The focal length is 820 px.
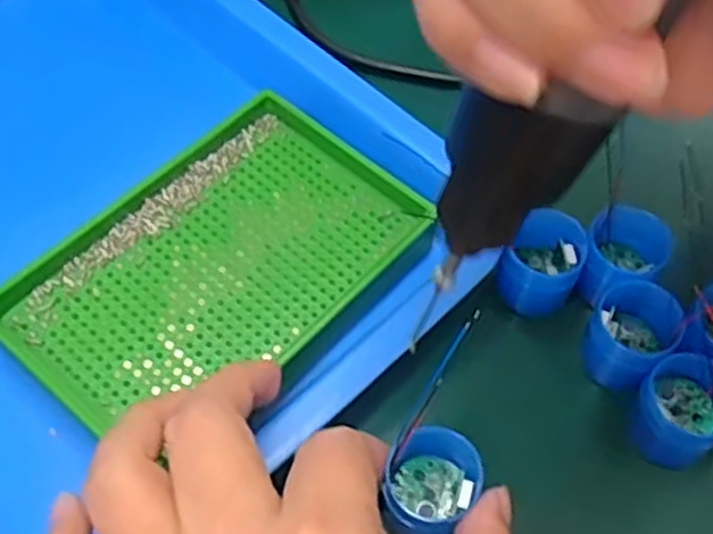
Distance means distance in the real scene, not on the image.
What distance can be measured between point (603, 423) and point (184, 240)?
16.4cm

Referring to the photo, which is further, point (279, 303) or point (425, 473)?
point (279, 303)

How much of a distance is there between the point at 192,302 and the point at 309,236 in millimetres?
49

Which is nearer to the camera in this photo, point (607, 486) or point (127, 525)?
point (127, 525)

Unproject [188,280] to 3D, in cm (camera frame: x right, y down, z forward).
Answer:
(-5.9, 0.5, 29.1)

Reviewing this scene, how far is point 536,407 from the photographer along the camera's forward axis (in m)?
0.289

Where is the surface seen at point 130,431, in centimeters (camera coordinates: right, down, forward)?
(-5.8, 4.2, 21.3)

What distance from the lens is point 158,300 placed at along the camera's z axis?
28.7 centimetres

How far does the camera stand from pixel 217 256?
29.7 centimetres

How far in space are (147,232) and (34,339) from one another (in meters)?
0.053

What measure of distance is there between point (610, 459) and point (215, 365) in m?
0.139

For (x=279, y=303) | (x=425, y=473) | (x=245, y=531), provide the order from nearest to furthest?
(x=245, y=531) < (x=425, y=473) < (x=279, y=303)

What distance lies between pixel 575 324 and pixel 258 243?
0.392 feet

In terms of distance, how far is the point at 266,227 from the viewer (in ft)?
1.000

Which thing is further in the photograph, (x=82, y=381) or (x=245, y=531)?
(x=82, y=381)

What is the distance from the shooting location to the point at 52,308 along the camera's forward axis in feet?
0.934

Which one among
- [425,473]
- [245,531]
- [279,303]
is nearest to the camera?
[245,531]

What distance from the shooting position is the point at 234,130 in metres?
0.324

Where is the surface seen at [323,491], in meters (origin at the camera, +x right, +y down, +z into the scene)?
(-0.008, 0.054, 0.196)

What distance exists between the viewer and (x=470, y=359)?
0.294 metres

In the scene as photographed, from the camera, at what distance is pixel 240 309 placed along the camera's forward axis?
0.937 ft

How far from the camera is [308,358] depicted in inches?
10.86
